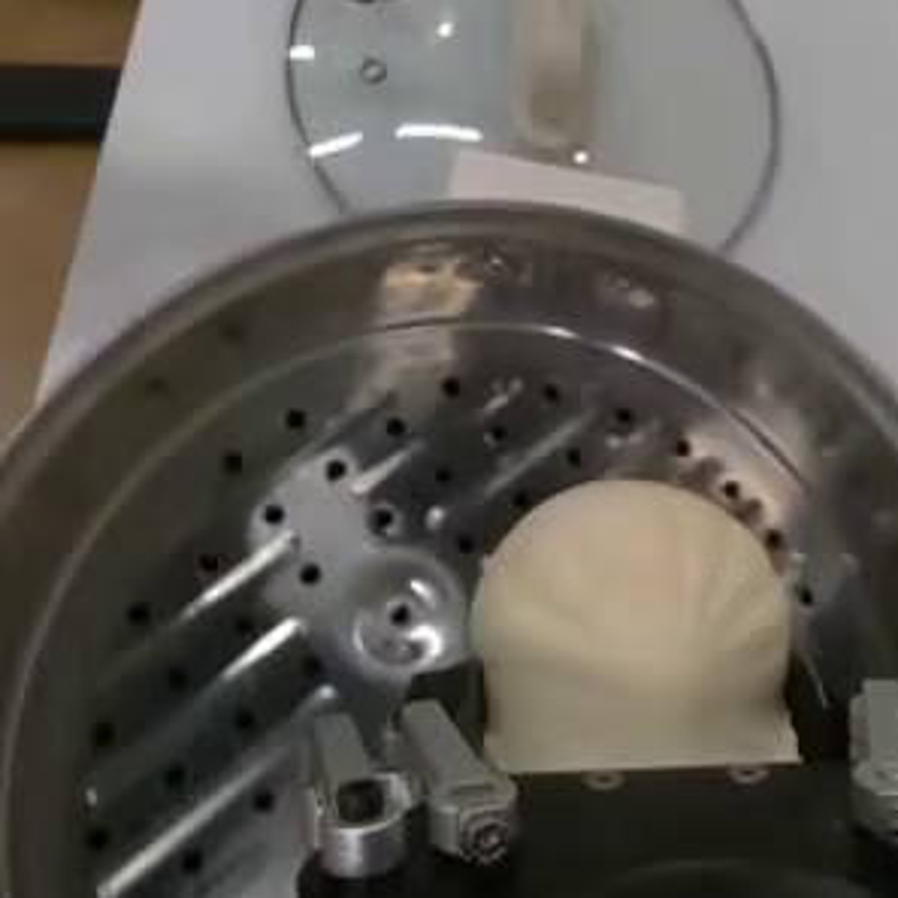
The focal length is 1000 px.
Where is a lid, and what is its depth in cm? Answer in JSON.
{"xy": [551, 46], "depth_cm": 49.9}
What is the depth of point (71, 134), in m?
1.292
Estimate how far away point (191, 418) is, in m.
0.322
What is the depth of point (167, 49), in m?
0.533
